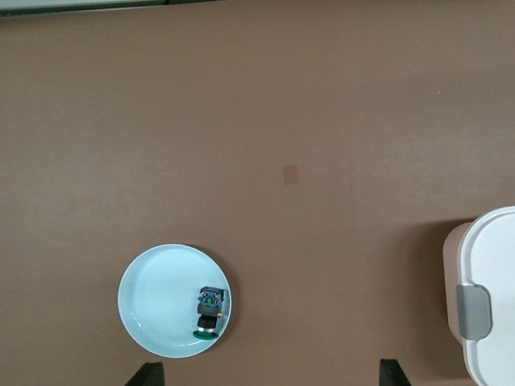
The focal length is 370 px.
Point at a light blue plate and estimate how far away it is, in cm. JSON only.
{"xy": [163, 281], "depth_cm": 59.3}
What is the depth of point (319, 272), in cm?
58.6
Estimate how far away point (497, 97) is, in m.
0.564
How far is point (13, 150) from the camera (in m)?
0.598
